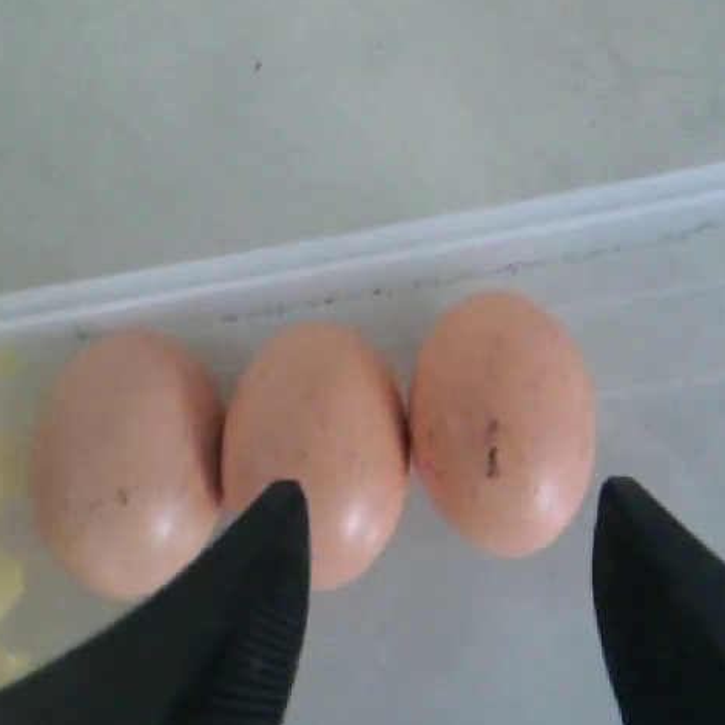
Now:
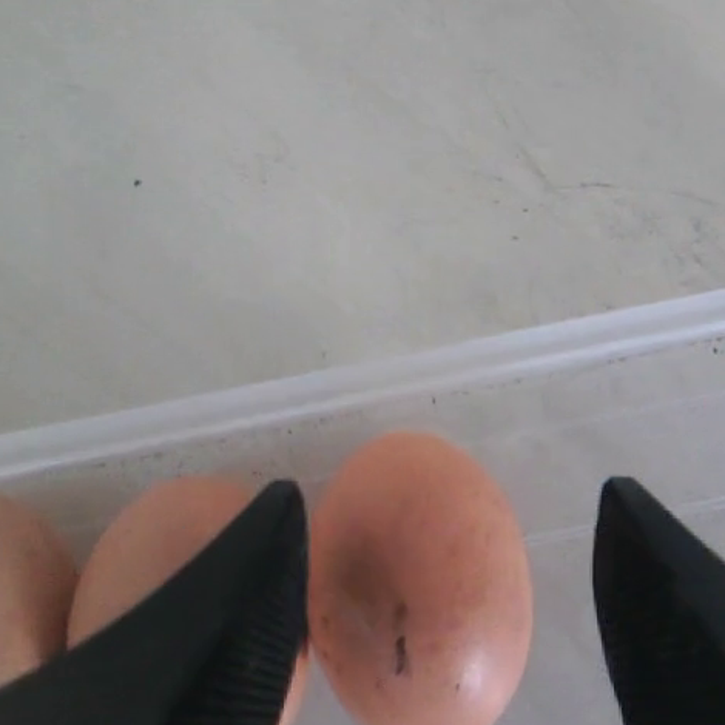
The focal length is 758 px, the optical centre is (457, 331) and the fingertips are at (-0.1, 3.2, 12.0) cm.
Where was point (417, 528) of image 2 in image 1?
[506, 361]
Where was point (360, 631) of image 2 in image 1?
[459, 443]
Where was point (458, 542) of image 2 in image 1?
[540, 378]
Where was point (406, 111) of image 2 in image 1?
[500, 8]
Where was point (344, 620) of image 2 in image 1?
[446, 433]
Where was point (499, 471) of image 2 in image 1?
[572, 330]
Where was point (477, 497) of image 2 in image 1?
[554, 345]
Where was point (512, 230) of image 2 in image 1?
[592, 116]
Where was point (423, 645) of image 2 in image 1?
[511, 455]
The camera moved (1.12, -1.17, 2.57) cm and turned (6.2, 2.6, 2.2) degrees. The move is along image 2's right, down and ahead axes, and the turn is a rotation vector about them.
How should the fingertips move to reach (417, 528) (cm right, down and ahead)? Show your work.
Same point in image 1: (506, 361)
Lens distortion: small
Corrected for the turn = (506, 361) rotated by (-6.2, -2.6, -2.2) degrees = (475, 442)
Disparity in y = 442 - 528 = -86 px
Pixels from centre = 442 - 331 = 111 px
Depth = (focal length * move down - pixels from centre * move ahead) / disparity = (758 * (-1.17) - 111 * 2.57) / (-86) = (-886.86 - 285.27) / (-86) = -1172.13 / (-86) = 13.6 cm
Right of the camera = (x - centre x) * depth / focal length = (417 - 457) * 13.6 / 758 = -0.7 cm
Down from the camera = (y - centre y) * depth / focal length = (528 - 331) * 13.6 / 758 = 3.5 cm
From the fingertips = (right, down, depth) - fingertips = (-0.7, 3.5, 13.6) - (-0.1, 3.2, 12.0) = (-0.6, 0.3, 1.6) cm
Between the fingers? maybe
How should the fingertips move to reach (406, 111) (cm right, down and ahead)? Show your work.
Same point in image 1: (500, 8)
Lens distortion: small
Corrected for the turn = (500, 8) rotated by (-6.2, -2.6, -2.2) degrees = (454, 101)
Disparity in x = 454 - 406 = 48 px
Pixels from centre = 454 - 457 = -3 px
Depth = (focal length * move right - pixels from centre * move ahead) / disparity = (758 * 1.12 - (-3) * 2.57) / 48 = (848.96 - (-7.71)) / 48 = 856.67 / 48 = 17.8 cm
Right of the camera = (x - centre x) * depth / focal length = (406 - 457) * 17.8 / 758 = -1.2 cm
Down from the camera = (y - centre y) * depth / focal length = (111 - 331) * 17.8 / 758 = -5.2 cm
From the fingertips = (right, down, depth) - fingertips = (-1.2, -5.2, 17.8) - (-0.1, 3.2, 12.0) = (-1.1, -8.4, 5.8) cm
Between the fingers? no
